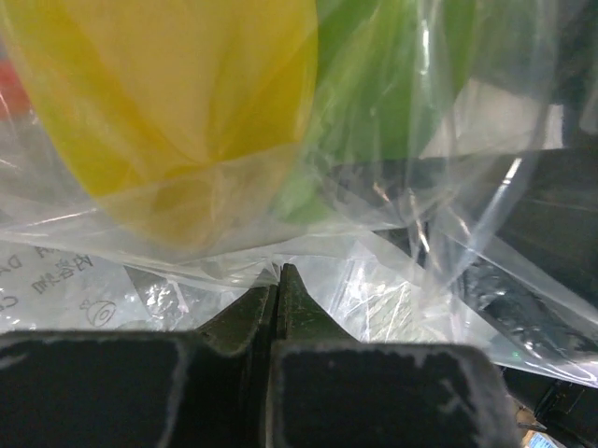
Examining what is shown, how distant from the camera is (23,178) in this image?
0.101 meters

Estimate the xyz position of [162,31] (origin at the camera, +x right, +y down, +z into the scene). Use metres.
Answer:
(-0.037, -0.053, 0.098)

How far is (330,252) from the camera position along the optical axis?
0.192 meters

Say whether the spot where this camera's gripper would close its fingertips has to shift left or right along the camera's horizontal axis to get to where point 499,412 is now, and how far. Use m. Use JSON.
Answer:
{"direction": "right", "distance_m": 0.016}

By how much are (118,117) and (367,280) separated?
169 mm

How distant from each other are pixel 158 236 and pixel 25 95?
0.184ft

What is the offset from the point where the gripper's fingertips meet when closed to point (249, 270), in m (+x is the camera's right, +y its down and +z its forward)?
(-0.022, 0.000, 0.011)

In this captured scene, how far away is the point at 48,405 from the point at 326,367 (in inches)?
0.96

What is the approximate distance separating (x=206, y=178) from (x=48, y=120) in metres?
0.049

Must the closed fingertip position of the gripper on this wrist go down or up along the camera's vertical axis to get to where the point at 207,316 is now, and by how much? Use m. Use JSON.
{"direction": "down", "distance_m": 0.020}

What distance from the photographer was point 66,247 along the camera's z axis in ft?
0.376

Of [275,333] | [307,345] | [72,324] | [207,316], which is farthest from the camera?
[207,316]

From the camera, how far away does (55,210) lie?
110 millimetres

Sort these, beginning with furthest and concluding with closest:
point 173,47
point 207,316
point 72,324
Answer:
point 207,316
point 72,324
point 173,47

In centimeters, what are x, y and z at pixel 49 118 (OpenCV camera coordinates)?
(-6.6, -2.9, 9.6)

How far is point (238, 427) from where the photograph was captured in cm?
6.2

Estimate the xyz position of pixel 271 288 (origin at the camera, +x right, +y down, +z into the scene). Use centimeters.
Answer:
(-0.8, 1.9, 11.2)

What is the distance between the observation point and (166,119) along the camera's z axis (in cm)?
11.2

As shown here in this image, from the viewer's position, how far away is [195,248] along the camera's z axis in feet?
0.455

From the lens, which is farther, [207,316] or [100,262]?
[207,316]

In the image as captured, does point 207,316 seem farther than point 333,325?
Yes

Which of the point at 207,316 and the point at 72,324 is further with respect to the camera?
the point at 207,316

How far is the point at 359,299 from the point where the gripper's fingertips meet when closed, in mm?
94

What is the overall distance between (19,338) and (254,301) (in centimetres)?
6.7

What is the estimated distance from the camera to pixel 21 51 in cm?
8.6

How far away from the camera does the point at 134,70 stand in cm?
10.0

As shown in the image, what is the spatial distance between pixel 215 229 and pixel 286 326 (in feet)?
0.214
